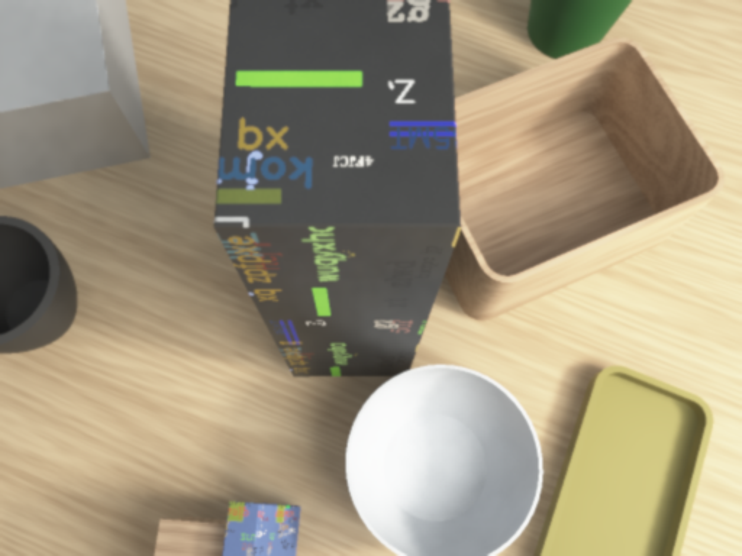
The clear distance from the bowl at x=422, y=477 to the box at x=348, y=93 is 0.5 cm.
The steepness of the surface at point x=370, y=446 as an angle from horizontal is 56°.
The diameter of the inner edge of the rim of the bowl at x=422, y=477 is 9.7 cm.
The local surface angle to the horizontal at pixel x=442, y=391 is 60°.
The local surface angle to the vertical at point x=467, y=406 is 35°.
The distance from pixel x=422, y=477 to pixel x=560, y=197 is 19.9 cm.
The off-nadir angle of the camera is 18°.
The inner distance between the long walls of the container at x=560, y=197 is 10.3 cm.
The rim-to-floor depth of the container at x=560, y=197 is 7.4 cm.
